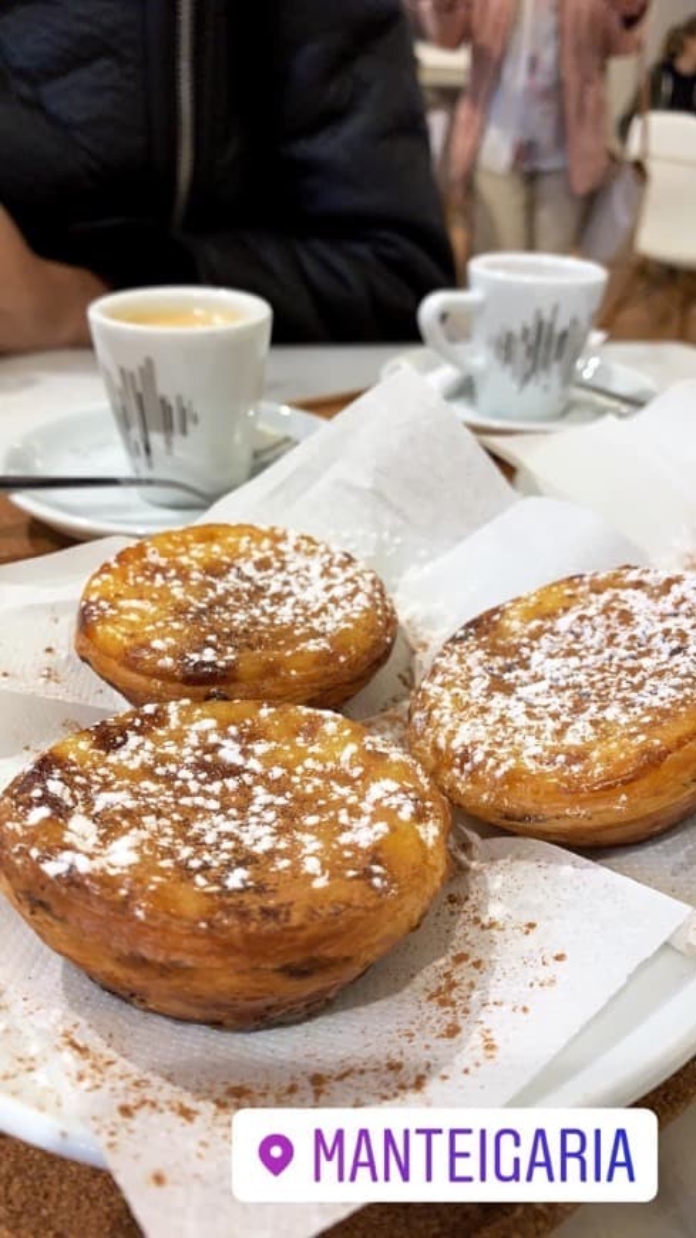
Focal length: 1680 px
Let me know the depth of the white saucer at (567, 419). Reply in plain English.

The camera sees the white saucer at (567, 419) at a depth of 0.635 m.

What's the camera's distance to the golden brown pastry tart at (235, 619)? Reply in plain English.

Seen from the camera, the golden brown pastry tart at (235, 619) lies at a depth of 0.460 m.

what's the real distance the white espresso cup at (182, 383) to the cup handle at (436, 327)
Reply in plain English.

The 3D distance between the white espresso cup at (182, 383) and the cup handle at (436, 327) comes to 0.132 m.

